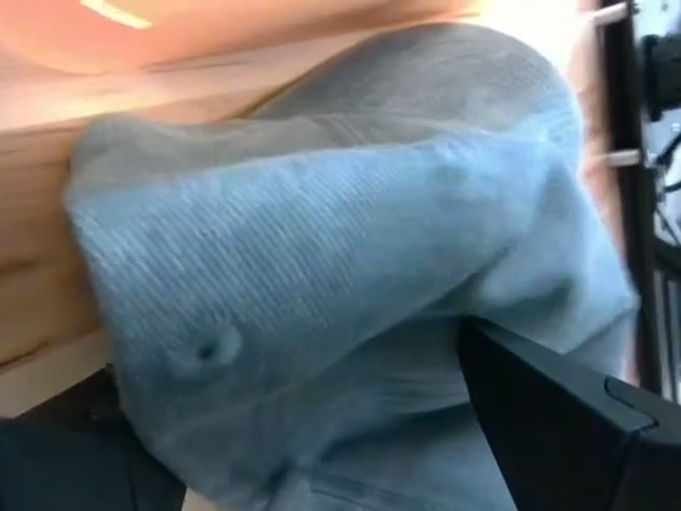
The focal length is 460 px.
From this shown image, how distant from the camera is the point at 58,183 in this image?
9.1 cm

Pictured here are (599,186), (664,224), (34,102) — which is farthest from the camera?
(664,224)

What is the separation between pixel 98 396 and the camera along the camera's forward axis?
0.207 ft

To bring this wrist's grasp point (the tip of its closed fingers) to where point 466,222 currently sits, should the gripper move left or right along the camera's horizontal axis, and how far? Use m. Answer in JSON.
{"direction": "right", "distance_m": 0.020}

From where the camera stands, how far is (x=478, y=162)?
9.0cm

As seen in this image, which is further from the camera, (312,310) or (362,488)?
(362,488)

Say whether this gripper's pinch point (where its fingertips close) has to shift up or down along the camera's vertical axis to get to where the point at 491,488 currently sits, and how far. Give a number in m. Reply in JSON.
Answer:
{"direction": "down", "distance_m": 0.037}

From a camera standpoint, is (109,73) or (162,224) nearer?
(162,224)

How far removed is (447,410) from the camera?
0.377 feet

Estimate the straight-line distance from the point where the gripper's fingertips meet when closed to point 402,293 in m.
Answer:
0.03

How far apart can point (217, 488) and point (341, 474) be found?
3.1 cm

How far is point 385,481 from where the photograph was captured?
4.28 inches

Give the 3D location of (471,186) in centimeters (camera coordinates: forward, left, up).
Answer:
(8.8, -2.5, 1.3)

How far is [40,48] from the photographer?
89 millimetres

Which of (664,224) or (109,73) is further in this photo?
(664,224)

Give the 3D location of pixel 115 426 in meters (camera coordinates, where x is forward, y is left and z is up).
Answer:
(0.058, 0.030, -0.023)

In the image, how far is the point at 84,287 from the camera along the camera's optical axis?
3.71 inches

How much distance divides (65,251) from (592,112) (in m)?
0.36

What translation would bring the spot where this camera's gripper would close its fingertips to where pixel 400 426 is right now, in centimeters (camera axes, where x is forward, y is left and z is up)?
(0.2, -1.1, -2.1)

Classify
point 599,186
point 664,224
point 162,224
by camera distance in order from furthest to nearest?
1. point 664,224
2. point 599,186
3. point 162,224

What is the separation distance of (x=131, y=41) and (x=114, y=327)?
73 millimetres

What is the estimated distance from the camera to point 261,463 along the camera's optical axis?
94 millimetres

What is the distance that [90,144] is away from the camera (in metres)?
0.09

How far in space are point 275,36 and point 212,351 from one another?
0.10m

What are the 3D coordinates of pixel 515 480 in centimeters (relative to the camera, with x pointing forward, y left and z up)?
(8.7, -3.3, -4.2)
